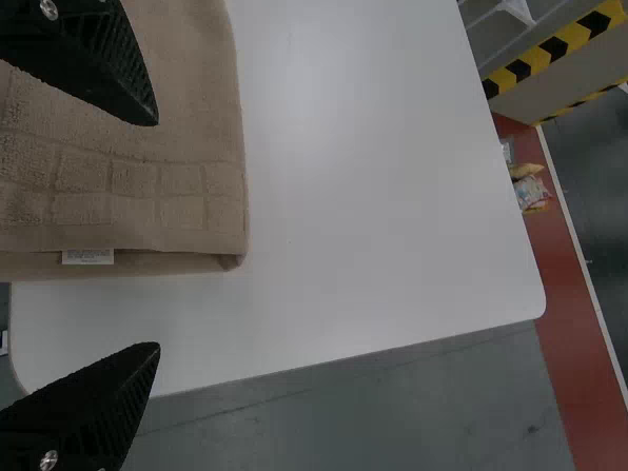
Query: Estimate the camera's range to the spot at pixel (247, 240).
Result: 295 millimetres.
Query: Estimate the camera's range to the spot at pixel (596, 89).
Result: 2443 millimetres.
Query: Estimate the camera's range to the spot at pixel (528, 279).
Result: 543 millimetres.
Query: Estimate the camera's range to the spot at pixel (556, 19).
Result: 1991 millimetres.
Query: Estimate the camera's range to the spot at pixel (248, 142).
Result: 346 millimetres.
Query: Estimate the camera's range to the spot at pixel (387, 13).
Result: 544 millimetres.
